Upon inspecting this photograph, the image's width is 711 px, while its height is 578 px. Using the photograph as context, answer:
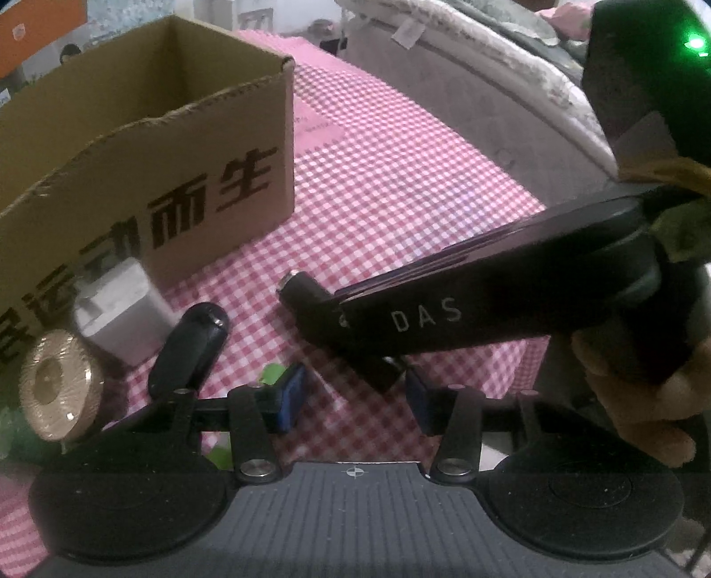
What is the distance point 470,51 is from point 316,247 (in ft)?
1.531

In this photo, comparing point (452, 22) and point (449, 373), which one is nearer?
point (449, 373)

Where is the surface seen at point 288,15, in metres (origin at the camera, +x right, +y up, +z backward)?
(-0.379, 1.536, -1.325)

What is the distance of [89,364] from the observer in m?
0.115

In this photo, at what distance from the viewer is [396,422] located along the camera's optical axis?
168 millimetres

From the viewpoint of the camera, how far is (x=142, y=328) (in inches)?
5.72

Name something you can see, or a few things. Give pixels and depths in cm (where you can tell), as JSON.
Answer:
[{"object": "black capsule", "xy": [191, 351], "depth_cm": 15.7}, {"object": "white charger block", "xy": [120, 307], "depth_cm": 12.7}, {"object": "open cardboard box", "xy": [147, 147], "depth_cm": 10.7}, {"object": "gold knurled knob", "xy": [58, 391]}]

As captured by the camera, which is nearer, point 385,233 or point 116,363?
point 116,363

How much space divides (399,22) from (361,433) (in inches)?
25.86

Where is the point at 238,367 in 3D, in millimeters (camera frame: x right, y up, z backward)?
(-64, -38, -169)

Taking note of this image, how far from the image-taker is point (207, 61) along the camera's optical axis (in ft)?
0.630

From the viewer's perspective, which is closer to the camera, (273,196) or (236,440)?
(236,440)

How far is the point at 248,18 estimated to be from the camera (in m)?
1.074

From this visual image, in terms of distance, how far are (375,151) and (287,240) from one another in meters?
0.121

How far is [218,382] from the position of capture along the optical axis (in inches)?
6.42

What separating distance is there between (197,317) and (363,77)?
332 mm

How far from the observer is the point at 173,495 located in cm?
4.7

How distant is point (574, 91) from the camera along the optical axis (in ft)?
1.119
